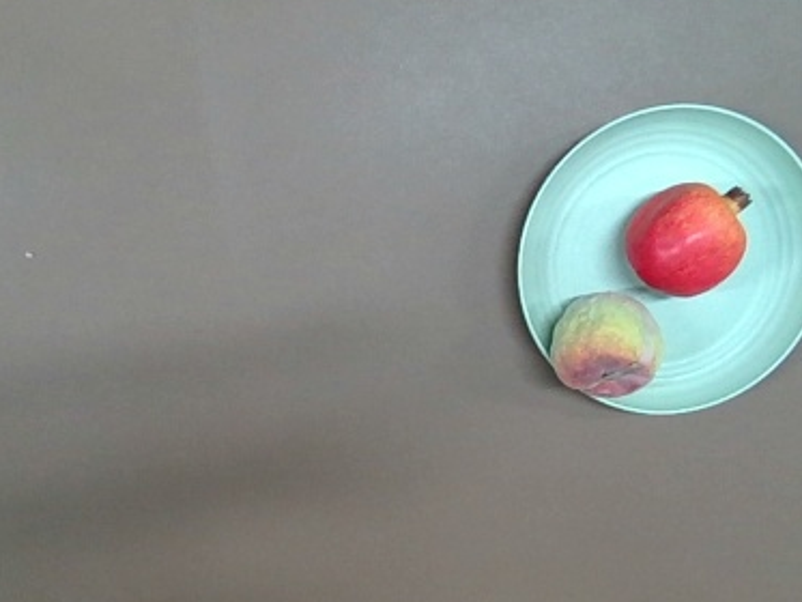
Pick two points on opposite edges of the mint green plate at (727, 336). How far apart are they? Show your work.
True size ≈ 22.1 cm
Edge pixels: (561, 160), (788, 352)
Apparent size = sqrt((788 - 561)^2 + (352 - 160)^2) = 297 px
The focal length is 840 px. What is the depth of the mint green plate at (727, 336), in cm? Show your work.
Distance = focal length * true size / apparent size = 840 * 22.1 / 297 = 62.5 cm
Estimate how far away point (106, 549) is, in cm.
69.7
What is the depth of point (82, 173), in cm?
62.4
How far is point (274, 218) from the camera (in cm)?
62.6
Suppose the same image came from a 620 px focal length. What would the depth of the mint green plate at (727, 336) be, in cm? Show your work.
Distance = focal length * true size / apparent size = 620 * 22.1 / 297 = 46.1 cm
